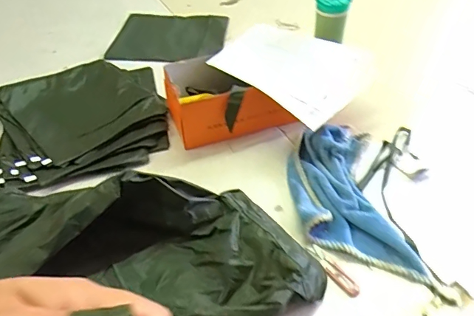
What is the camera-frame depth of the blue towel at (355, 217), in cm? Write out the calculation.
Edges: (330, 124), (410, 280)
True size across the line of sight: about 30.0 cm
Size in the image = sqrt((410 - 330)^2 + (280 - 124)^2) = 175 px
Focal length: about 430 px
Depth = focal length * true size / size in the image = 430 * 30.0 / 175 = 73.7 cm
